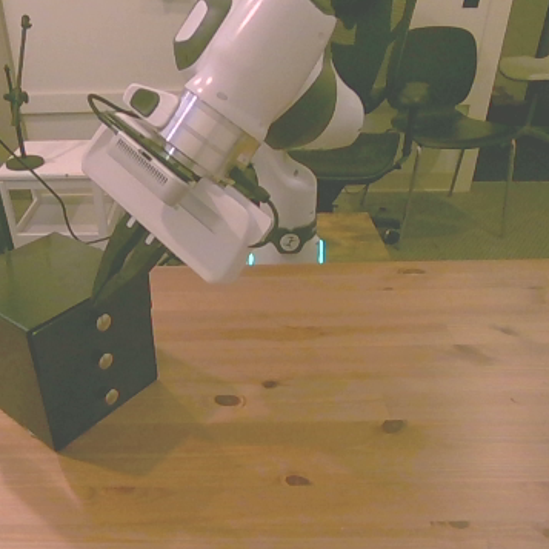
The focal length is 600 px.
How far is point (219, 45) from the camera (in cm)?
50.4
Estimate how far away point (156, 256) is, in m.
0.583
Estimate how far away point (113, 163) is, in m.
0.577
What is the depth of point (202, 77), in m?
0.514
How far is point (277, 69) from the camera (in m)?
0.492
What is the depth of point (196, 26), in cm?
54.3
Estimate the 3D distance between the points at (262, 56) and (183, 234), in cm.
16.3
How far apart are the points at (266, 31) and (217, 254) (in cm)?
18.6
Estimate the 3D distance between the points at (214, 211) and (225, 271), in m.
0.055
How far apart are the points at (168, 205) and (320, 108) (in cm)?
19.2
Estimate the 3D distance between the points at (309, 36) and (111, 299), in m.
0.301
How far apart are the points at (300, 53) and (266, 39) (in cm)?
3.1
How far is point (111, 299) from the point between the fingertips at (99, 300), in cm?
1.4
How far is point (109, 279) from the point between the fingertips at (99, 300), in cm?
3.2
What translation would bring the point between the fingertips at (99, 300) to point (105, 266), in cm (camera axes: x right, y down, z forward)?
0.9, -3.3, -1.7
